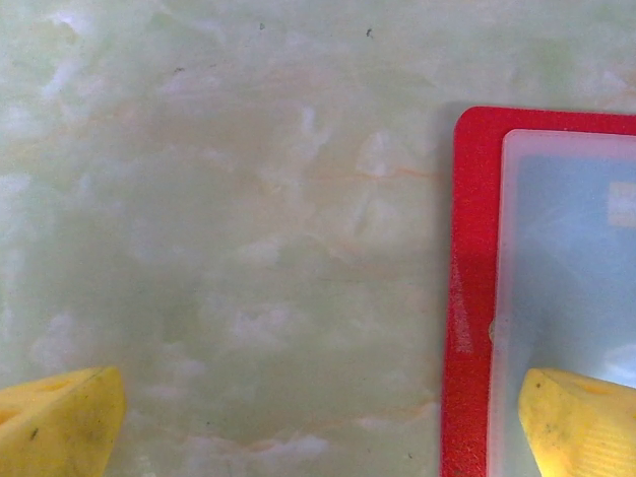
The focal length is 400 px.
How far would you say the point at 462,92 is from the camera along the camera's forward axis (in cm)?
10.5

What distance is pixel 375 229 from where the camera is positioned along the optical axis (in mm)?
101

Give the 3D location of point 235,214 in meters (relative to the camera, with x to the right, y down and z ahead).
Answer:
(-0.021, -0.006, 0.101)

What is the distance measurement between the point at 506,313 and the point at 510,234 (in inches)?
0.77

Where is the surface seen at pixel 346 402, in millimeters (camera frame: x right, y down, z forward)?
(7, 40, 98)

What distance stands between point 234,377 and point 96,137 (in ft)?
0.23

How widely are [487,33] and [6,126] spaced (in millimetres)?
129

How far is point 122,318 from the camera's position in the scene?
0.324 feet

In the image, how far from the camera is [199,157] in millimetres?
103

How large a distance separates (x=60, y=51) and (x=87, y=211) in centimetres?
4.4

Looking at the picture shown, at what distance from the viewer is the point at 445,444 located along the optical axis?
0.314 ft

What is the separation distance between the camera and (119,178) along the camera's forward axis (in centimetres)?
10.2

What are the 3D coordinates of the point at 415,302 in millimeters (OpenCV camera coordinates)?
(24, 16, 100)

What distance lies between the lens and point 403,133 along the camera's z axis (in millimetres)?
104

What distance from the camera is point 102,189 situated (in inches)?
4.00

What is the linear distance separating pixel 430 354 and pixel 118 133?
98 mm

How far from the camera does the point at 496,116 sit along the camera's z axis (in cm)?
10.3

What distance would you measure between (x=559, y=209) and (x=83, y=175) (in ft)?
0.40
